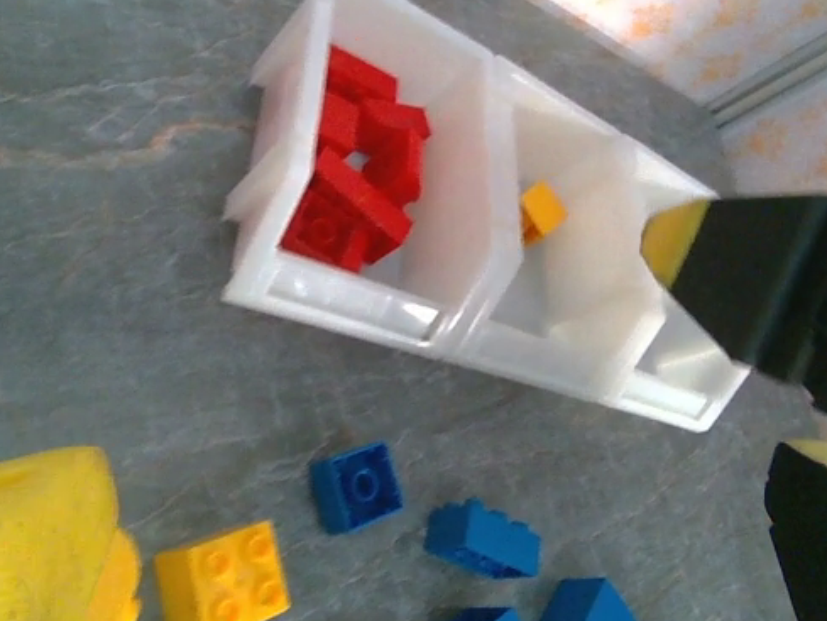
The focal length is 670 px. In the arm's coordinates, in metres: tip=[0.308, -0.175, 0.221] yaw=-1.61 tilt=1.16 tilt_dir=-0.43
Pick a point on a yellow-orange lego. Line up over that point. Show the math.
Yellow-orange lego: at (220, 584)
Going straight down, the gripper lands at: (53, 577)
Offset right in the image ≈ 0.045 m
Offset up in the image ≈ -0.002 m
Image right, in the arm's axes = (cos(yaw), sin(yaw)) = (cos(-1.61), sin(-1.61)) = (-0.039, -0.999)
Image up, in the arm's axes = (-sin(yaw), cos(yaw)) = (0.999, -0.039)
Move = offset right · image right + offset up · image up = 0.045 · (-0.039, -0.999) + (-0.002) · (0.999, -0.039) = (-0.004, -0.045) m
New position = tip + move = (0.308, -0.175) + (-0.004, -0.045) = (0.304, -0.220) m
Length of the move = √((-0.004)² + (-0.045)²) = 0.045 m
Lined up to begin with (within 0.02 m)? 0.045 ≥ 0.02, so no
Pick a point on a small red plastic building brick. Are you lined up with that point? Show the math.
Small red plastic building brick: at (337, 136)
Going straight down, the gripper lands at: (53, 577)
Offset right in the image ≈ 0.074 m
Offset up in the image ≈ 0.213 m
Image right, in the arm's axes = (cos(yaw), sin(yaw)) = (cos(-1.61), sin(-1.61)) = (-0.039, -0.999)
Image up, in the arm's axes = (-sin(yaw), cos(yaw)) = (0.999, -0.039)
Move = offset right · image right + offset up · image up = 0.074 · (-0.039, -0.999) + 0.213 · (0.999, -0.039) = (0.210, -0.082) m
New position = tip + move = (0.308, -0.175) + (0.210, -0.082) = (0.518, -0.257) m
Length of the move = √(0.210² + (-0.082)²) = 0.225 m
Lined up (within 0.02 m)? 0.225 ≥ 0.02, so no
